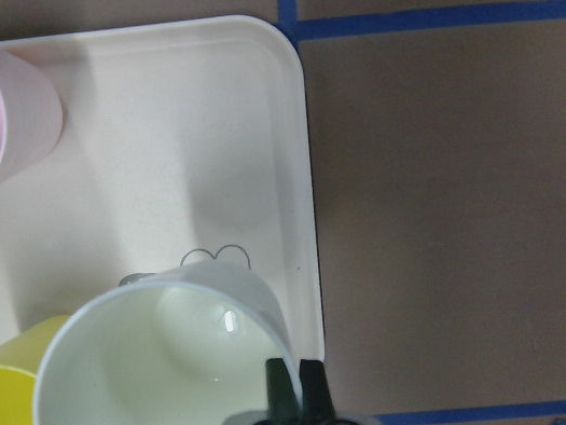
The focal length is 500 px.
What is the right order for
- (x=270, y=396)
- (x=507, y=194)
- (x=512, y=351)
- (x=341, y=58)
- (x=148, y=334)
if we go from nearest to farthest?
(x=270, y=396) → (x=148, y=334) → (x=341, y=58) → (x=507, y=194) → (x=512, y=351)

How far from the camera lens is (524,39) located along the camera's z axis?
10.64 inches

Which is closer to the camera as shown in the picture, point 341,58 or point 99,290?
point 341,58

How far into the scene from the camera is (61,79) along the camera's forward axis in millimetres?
264

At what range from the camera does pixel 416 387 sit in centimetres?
31.7

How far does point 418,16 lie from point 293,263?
0.15 metres

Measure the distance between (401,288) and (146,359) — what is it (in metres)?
0.16

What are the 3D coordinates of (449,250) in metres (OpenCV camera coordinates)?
(0.097, 0.022, 0.297)

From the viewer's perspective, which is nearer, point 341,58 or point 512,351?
point 341,58

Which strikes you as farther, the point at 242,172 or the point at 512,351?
the point at 512,351

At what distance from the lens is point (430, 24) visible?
26.7 cm

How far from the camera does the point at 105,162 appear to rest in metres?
0.28

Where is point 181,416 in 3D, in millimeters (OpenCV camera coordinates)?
(-40, 80, 194)

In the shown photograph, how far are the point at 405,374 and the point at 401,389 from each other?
0.42 inches

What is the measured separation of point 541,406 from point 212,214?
0.24 meters

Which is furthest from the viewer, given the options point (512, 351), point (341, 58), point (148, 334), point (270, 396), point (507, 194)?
point (512, 351)

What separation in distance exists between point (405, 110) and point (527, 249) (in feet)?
0.36

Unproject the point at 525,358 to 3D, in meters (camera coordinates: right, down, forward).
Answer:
(0.149, 0.090, 0.314)

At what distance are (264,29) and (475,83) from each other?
0.12 meters

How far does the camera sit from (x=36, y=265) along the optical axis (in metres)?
0.29

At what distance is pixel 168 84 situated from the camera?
0.27 m

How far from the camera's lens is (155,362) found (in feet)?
0.67

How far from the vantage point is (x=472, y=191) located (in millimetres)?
289
